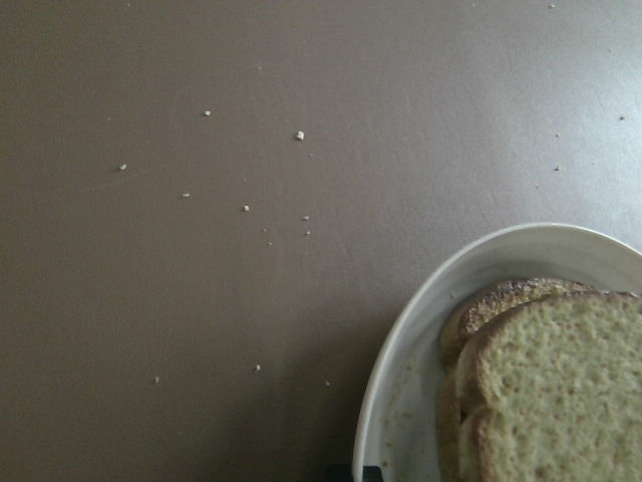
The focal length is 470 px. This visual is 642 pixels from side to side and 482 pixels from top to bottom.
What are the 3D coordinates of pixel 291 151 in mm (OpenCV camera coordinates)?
(-13, -41, 204)

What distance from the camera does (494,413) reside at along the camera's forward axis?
147mm

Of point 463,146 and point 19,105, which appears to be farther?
point 463,146

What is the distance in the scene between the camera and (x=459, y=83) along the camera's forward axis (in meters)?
0.254

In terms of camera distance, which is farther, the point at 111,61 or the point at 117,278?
the point at 111,61

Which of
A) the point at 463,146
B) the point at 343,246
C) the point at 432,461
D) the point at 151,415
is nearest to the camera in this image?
the point at 151,415

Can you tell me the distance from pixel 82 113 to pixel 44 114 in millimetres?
13

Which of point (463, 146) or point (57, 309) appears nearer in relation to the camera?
point (57, 309)

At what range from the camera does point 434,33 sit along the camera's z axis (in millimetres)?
260

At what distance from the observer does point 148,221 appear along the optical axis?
0.174 meters

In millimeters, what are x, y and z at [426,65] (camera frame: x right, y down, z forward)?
(56, -95, 250)

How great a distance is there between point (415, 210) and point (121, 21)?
0.152 meters

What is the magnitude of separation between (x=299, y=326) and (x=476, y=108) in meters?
0.158

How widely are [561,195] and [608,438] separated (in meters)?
0.140

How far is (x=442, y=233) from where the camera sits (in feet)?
0.714

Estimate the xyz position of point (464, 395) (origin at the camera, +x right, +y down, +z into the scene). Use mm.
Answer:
(47, 50, 155)

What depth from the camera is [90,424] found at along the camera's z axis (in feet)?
0.484

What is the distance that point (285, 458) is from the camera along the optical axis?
0.536 feet

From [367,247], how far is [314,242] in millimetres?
24

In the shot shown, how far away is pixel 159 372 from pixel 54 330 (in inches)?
1.43

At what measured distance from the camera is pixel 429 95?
0.800 ft

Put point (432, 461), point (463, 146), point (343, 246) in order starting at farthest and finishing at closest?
1. point (463, 146)
2. point (343, 246)
3. point (432, 461)

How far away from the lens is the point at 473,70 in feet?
0.858
